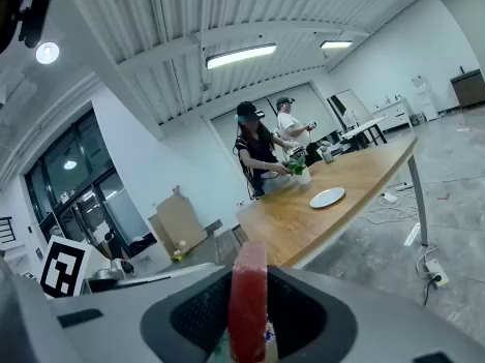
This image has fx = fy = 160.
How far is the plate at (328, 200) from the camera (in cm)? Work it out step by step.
Actual size ≈ 16.2 cm
Opposite edges: (310, 206), (345, 189)
Apparent size = √((345 - 310)² + (206 - 189)²) = 39 px
Distance = focal length × actual size / apparent size = 160 × 16.2 / 39 = 66.5 cm
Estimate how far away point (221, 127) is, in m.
3.470
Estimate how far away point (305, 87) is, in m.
4.135
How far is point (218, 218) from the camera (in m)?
3.414
